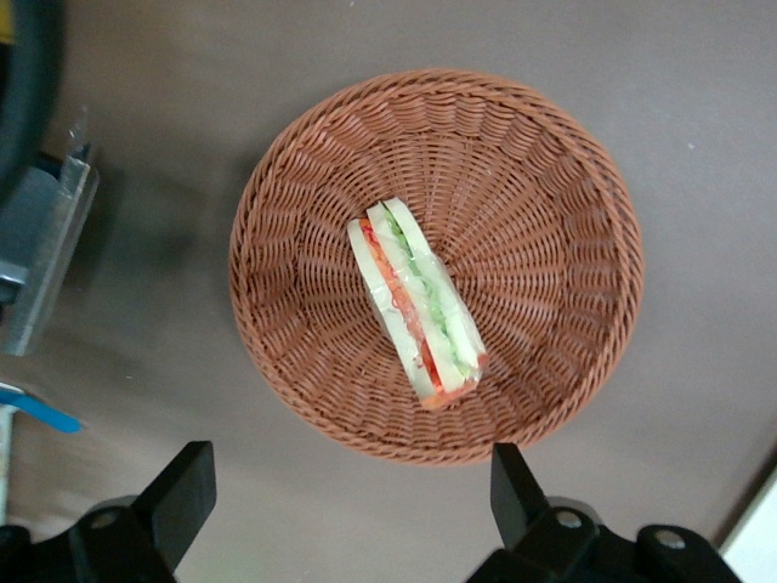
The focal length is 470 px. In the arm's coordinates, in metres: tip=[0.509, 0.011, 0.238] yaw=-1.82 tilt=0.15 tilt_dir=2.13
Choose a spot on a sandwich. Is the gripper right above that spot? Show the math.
Sandwich: at (430, 327)
Going straight down, the gripper lands at: (393, 321)
Error right in the picture ≈ 0.023 m
Error up in the picture ≈ -0.002 m
Picture right, in the arm's axes = (cos(yaw), sin(yaw)) = (cos(-1.82), sin(-1.82)) = (-0.247, -0.969)
Picture up, in the arm's axes = (-sin(yaw), cos(yaw)) = (0.969, -0.247)
Move = error right · picture right + error up · picture up = 0.023 · (-0.247, -0.969) + (-0.002) · (0.969, -0.247) = (-0.008, -0.022) m
New position = tip + move = (0.509, 0.011) + (-0.008, -0.022) = (0.501, -0.011) m
Length of the move = √((-0.008)² + (-0.022)²) = 0.023 m
Lined up (within 0.02 m)? 0.023 ≥ 0.02, so no
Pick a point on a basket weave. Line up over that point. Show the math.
Basket weave: at (516, 197)
Going straight down, the gripper lands at: (393, 321)
Error right in the picture ≈ 0.085 m
Error up in the picture ≈ 0.070 m
Picture right, in the arm's axes = (cos(yaw), sin(yaw)) = (cos(-1.82), sin(-1.82)) = (-0.247, -0.969)
Picture up, in the arm's axes = (-sin(yaw), cos(yaw)) = (0.969, -0.247)
Move = error right · picture right + error up · picture up = 0.085 · (-0.247, -0.969) + 0.070 · (0.969, -0.247) = (0.047, -0.100) m
New position = tip + move = (0.509, 0.011) + (0.047, -0.100) = (0.556, -0.089) m
Length of the move = √(0.047² + (-0.100)²) = 0.110 m
Lined up before moving (within 0.02 m)? 0.110 ≥ 0.02, so no
